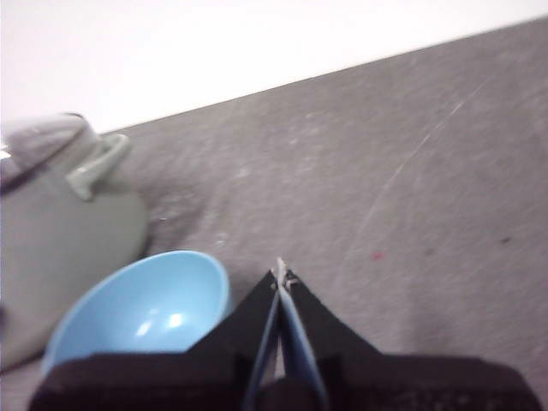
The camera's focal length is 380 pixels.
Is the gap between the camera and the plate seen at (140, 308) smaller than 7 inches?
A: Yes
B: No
B
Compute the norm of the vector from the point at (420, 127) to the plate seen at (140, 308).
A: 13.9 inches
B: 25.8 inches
A
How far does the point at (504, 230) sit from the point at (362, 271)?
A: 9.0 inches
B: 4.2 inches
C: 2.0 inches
B
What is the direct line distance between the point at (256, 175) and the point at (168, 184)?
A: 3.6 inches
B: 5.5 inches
B
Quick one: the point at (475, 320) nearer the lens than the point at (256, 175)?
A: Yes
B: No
A
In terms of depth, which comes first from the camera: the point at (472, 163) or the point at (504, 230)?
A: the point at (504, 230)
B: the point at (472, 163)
A
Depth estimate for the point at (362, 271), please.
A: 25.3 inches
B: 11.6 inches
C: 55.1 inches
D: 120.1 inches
B
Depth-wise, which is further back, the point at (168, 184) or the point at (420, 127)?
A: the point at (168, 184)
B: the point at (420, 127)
A
